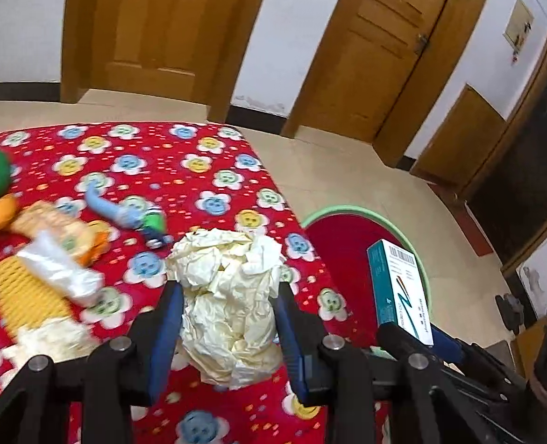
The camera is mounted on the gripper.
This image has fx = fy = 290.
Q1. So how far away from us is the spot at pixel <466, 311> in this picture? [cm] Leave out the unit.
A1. 128

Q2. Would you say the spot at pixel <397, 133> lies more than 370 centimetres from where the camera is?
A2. no

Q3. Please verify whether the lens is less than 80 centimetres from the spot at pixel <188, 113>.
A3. no

